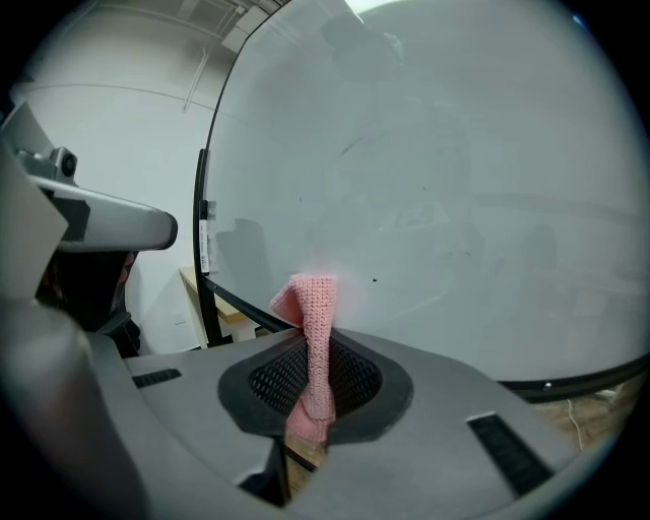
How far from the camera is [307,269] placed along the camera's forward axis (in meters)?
0.116

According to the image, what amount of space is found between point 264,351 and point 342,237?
8.1 cm

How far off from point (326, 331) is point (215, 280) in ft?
0.821

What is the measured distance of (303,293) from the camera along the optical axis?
3.76 inches

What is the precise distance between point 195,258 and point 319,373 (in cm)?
36.8

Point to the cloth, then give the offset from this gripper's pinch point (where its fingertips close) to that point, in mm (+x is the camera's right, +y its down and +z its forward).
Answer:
[313,334], offset (0, -2, -12)

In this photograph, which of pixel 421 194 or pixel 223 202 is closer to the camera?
pixel 421 194

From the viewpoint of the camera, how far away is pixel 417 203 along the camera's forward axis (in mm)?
71

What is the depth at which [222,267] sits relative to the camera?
219 mm

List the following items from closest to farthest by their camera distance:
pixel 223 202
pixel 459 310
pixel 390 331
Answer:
pixel 459 310 < pixel 390 331 < pixel 223 202

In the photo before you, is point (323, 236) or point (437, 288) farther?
point (323, 236)

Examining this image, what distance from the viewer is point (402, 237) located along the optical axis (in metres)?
0.077

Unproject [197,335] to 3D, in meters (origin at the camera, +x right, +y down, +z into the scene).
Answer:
(-0.999, 0.618, 0.929)

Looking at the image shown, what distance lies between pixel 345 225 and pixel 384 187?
33 mm

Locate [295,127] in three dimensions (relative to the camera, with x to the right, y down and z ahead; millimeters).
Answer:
(-27, -118, 114)

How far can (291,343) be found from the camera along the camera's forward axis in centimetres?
8.3

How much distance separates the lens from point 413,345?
0.244 ft

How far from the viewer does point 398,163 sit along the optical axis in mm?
73
